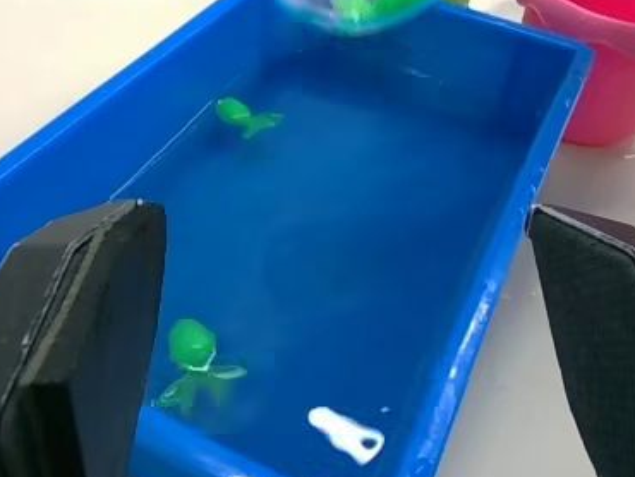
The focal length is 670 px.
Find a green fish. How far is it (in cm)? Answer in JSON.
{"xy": [232, 110], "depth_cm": 35.7}
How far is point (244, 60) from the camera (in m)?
0.369
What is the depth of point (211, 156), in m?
0.336
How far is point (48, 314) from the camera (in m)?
0.062
